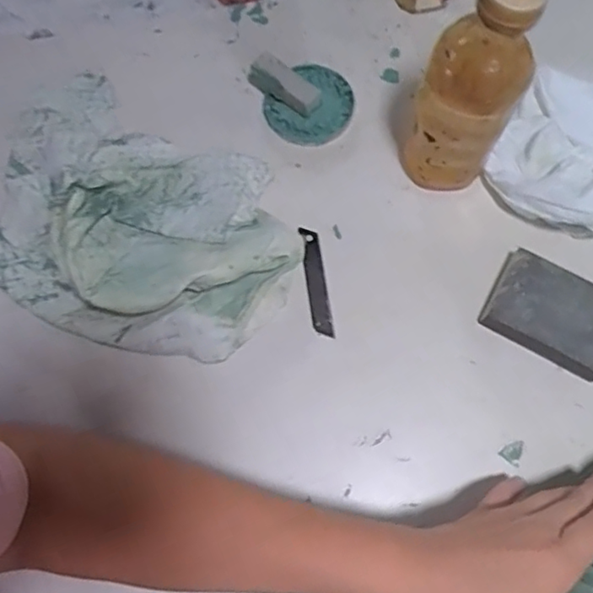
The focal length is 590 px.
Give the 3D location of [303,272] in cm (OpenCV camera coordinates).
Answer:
(0.6, -2.1, 50.9)

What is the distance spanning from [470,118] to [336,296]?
18.0 cm

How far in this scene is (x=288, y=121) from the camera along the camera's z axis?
0.56 meters

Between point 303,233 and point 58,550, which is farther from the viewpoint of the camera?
point 303,233

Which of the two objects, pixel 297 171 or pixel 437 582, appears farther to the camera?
pixel 297 171

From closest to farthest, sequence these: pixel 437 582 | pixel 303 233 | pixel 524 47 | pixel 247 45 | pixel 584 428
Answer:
pixel 437 582
pixel 524 47
pixel 584 428
pixel 303 233
pixel 247 45

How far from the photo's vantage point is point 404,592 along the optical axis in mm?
320

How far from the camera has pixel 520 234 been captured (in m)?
0.51

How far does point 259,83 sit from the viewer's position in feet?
1.88

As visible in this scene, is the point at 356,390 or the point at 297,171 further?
the point at 297,171

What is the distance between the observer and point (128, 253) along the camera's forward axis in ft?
1.64

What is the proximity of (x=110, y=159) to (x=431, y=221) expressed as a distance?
0.940 ft

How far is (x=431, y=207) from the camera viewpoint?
0.53 m

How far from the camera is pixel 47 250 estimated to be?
516 mm

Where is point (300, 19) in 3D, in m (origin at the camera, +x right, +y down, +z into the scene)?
(0.004, -0.288, 0.613)

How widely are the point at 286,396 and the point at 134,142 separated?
257 mm

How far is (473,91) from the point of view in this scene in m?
0.40

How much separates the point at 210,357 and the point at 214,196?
135 mm

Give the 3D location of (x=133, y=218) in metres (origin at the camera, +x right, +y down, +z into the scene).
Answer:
(-0.139, -0.067, 0.513)

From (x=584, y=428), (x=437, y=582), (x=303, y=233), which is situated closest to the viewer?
(x=437, y=582)

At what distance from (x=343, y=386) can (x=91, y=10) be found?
0.53m

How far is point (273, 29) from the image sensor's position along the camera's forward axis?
0.62 meters

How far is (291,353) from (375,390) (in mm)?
75
